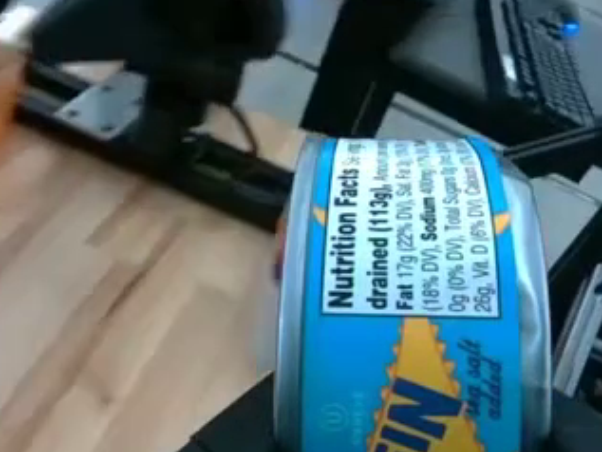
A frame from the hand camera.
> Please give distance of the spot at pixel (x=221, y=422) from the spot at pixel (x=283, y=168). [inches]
Straight line: 20.1 inches.
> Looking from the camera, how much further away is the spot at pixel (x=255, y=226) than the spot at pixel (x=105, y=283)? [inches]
The spot at pixel (x=255, y=226) is farther by 3.9 inches.
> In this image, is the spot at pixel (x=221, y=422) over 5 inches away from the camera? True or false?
False
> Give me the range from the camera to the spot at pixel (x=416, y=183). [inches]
3.5 inches.
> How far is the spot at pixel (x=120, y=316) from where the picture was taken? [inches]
About 16.8 inches.
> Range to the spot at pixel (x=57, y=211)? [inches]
Looks like 19.1 inches.
